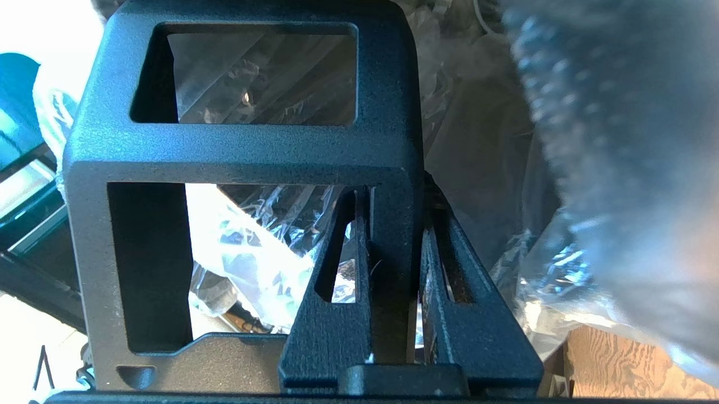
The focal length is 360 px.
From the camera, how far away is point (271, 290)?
210 millimetres

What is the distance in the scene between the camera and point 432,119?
0.268 m

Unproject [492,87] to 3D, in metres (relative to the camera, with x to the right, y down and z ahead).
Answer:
(0.106, -0.093, 0.283)

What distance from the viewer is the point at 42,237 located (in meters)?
0.569

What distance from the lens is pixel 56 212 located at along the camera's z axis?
0.584 metres

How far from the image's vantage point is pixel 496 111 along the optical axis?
0.275 meters

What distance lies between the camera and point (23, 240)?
1.777 feet

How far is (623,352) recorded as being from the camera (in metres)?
0.638

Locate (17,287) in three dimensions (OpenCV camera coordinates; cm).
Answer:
(-48.0, 11.8, 50.5)

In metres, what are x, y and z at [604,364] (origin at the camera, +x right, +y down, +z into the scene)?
(0.488, 0.317, 0.699)

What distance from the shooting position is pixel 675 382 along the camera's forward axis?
631mm

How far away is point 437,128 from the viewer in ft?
0.869
